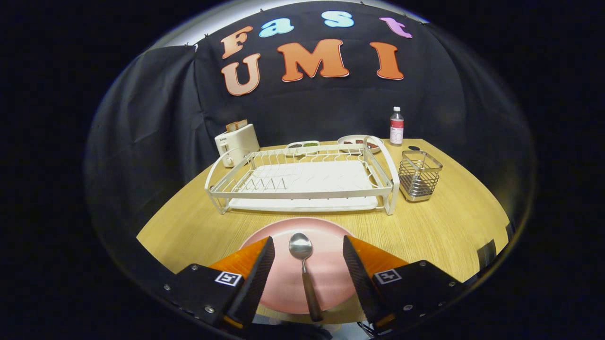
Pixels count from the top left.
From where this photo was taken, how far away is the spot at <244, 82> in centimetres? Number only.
65.2
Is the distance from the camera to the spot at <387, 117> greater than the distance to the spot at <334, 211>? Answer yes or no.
yes
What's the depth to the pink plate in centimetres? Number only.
18.9
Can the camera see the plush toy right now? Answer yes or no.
no
